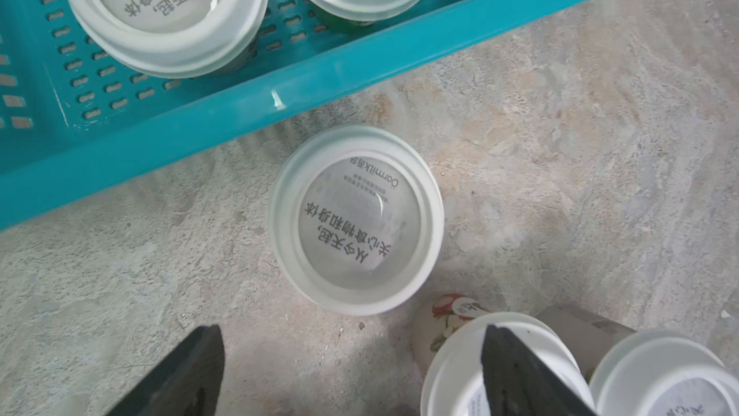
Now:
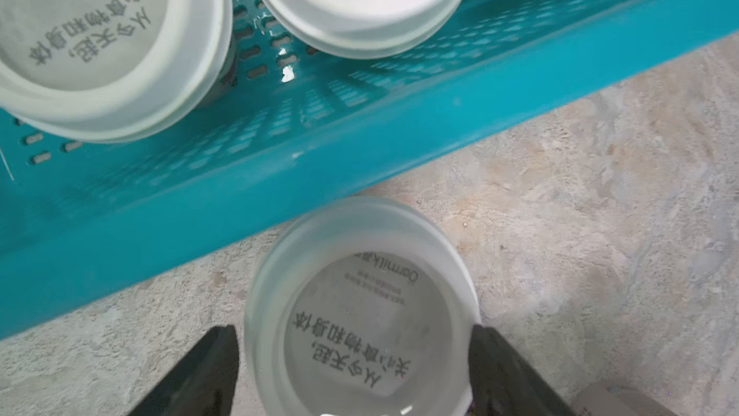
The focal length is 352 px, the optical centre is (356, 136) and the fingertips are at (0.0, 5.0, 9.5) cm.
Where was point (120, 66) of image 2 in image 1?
[189, 19]
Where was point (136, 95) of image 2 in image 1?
[202, 38]
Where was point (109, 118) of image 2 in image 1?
[185, 53]
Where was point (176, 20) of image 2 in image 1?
out of view
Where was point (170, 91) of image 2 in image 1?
[226, 37]
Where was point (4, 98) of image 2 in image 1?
[117, 34]
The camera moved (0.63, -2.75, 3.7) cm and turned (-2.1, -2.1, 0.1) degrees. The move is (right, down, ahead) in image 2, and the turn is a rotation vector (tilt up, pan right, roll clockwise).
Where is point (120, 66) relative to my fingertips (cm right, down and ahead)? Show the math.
In image 1: (189, 19)
Lens distortion: small
Corrected for the turn = (189, 19) rotated by (2.1, 2.1, -0.1) degrees = (202, 7)
Shift in x = 202 - 120 = 82 px
Pixels from centre = 202 - 356 = -154 px
Depth = (focal length * move right - pixels from centre * move ahead) / shift = (352 * 0.63 - (-154) * 3.7) / 82 = (221.76 - (-569.8)) / 82 = 791.56 / 82 = 9.7 cm
Right of the camera = (x - centre x) * depth / focal length = (120 - 356) * 9.7 / 352 = -6.5 cm
Down from the camera = (y - centre y) * depth / focal length = (66 - 136) * 9.7 / 352 = -1.9 cm
Offset = (right, down, depth) - fingertips = (-6.5, -1.9, 9.7) - (0.0, 5.0, 9.5) = (-6.5, -6.9, 0.2) cm
Would the fingertips close on that exact spot? no
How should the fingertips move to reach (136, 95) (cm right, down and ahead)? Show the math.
In image 1: (202, 38)
Lens distortion: small
Corrected for the turn = (202, 38) rotated by (2.1, 2.1, -0.1) degrees = (215, 26)
Shift in x = 215 - 136 = 79 px
Pixels from centre = 215 - 356 = -141 px
Depth = (focal length * move right - pixels from centre * move ahead) / shift = (352 * 0.63 - (-141) * 3.7) / 79 = (221.76 - (-521.7)) / 79 = 743.46 / 79 = 9.4 cm
Right of the camera = (x - centre x) * depth / focal length = (136 - 356) * 9.4 / 352 = -5.9 cm
Down from the camera = (y - centre y) * depth / focal length = (95 - 136) * 9.4 / 352 = -1.1 cm
Offset = (right, down, depth) - fingertips = (-5.9, -1.1, 9.4) - (0.0, 5.0, 9.5) = (-5.9, -6.1, -0.1) cm
Would the fingertips close on that exact spot? no
